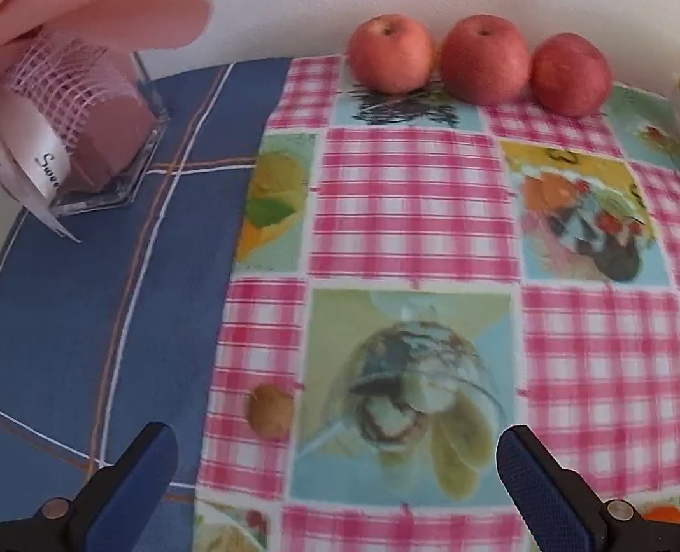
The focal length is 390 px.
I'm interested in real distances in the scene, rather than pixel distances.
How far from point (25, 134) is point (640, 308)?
369 millimetres

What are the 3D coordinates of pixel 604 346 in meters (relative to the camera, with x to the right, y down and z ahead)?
(0.152, 0.037, 0.184)

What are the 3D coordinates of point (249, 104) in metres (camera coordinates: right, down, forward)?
(-0.079, -0.153, 0.316)

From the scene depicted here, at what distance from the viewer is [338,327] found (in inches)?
8.20

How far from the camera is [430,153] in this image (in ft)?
0.832

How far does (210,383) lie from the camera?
20.2 cm

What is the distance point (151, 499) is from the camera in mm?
80

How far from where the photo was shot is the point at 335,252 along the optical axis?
227 mm

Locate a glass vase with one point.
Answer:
[99, 131]

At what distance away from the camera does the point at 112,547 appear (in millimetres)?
58

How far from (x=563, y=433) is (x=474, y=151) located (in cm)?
18.9

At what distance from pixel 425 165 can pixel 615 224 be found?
0.453 ft

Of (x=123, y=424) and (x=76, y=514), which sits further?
(x=123, y=424)

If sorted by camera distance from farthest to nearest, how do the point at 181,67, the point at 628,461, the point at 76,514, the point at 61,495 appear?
the point at 181,67
the point at 61,495
the point at 628,461
the point at 76,514

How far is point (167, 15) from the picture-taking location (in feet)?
0.451

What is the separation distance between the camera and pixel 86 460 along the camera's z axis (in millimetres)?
185

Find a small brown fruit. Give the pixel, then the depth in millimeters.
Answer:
[269, 409], 172 millimeters

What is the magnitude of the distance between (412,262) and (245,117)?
197mm

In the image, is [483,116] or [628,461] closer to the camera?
[628,461]
